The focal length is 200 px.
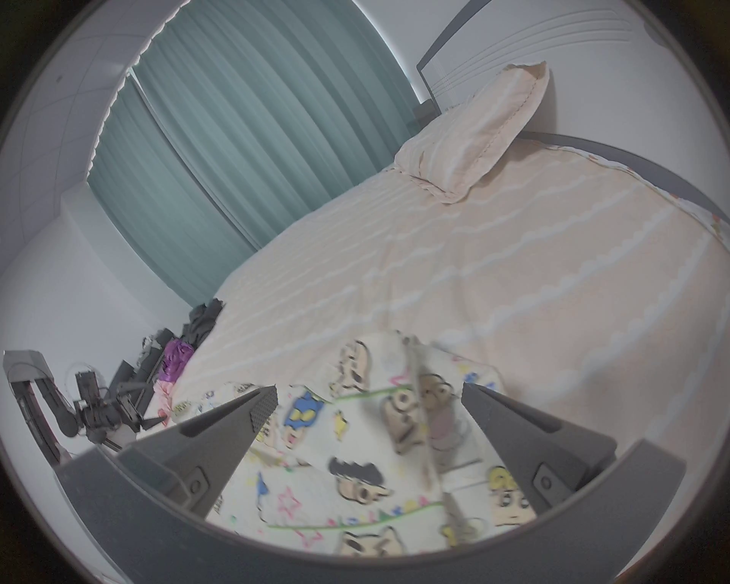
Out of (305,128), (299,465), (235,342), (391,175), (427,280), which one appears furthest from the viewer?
(305,128)

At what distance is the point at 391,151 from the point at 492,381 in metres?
1.61

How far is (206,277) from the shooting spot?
1826mm

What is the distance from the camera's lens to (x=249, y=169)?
1237 millimetres

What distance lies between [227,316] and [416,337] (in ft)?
2.44

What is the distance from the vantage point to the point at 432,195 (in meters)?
0.41

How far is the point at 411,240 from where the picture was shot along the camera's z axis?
32.1cm

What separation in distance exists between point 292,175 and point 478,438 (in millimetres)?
1675

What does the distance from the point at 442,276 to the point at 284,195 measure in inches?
61.75

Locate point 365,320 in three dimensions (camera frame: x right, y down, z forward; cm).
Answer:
(0.1, 3.6, 25.0)

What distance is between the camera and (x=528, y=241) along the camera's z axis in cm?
19.1

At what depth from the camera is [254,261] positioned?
115.7cm

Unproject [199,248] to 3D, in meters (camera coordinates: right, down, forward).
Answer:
(-1.691, -0.445, 1.609)

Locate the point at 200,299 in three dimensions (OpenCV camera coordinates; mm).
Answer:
(-2066, 91, 2026)

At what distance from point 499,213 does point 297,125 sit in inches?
59.12

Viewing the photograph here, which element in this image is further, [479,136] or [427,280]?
[479,136]

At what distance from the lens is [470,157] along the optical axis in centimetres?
33.2

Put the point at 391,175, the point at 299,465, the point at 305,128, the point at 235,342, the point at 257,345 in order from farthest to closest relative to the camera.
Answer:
the point at 305,128
the point at 391,175
the point at 235,342
the point at 257,345
the point at 299,465

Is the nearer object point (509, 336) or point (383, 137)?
point (509, 336)

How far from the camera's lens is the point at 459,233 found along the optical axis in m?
0.27

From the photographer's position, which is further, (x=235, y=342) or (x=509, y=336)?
(x=235, y=342)

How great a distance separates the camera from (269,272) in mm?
714

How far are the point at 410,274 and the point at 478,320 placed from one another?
0.12 meters
